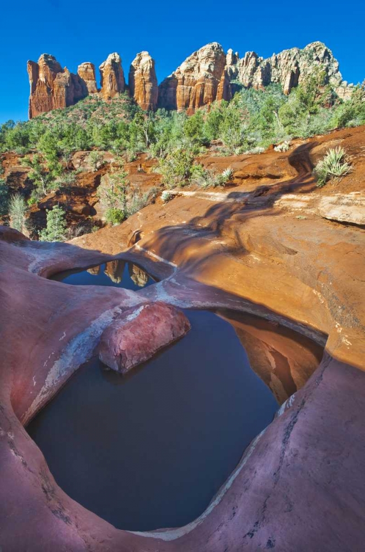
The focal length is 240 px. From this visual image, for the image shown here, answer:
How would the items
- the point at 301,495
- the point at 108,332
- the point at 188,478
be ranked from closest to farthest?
the point at 301,495 → the point at 188,478 → the point at 108,332

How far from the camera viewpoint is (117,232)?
16.5m

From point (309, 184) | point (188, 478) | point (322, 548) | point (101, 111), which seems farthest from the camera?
point (101, 111)

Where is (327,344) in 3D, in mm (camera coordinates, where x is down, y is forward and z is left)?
(1379, 4824, -2918)

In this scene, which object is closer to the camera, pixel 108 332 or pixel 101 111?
pixel 108 332

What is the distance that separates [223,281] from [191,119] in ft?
102

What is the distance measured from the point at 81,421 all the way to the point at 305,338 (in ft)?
17.2

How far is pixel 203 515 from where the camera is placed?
2850 millimetres

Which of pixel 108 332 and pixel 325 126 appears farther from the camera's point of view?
pixel 325 126

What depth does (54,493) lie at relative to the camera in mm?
2416

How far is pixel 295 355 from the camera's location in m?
5.48

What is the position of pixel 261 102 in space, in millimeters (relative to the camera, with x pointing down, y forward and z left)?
(-44571, 61938, -20260)

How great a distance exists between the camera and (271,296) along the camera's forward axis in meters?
7.20

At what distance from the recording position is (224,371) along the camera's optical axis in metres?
5.21

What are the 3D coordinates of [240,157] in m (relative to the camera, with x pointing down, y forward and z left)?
(-7.82, 15.80, -3.83)

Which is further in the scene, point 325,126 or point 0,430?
point 325,126

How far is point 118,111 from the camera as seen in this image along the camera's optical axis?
7162 cm

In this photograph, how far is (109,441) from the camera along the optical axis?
3.75 meters

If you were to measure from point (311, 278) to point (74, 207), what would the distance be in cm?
2803

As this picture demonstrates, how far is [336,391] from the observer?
135 inches

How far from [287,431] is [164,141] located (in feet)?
116

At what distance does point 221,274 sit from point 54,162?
1250 inches

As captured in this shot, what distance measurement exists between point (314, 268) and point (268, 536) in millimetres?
5564
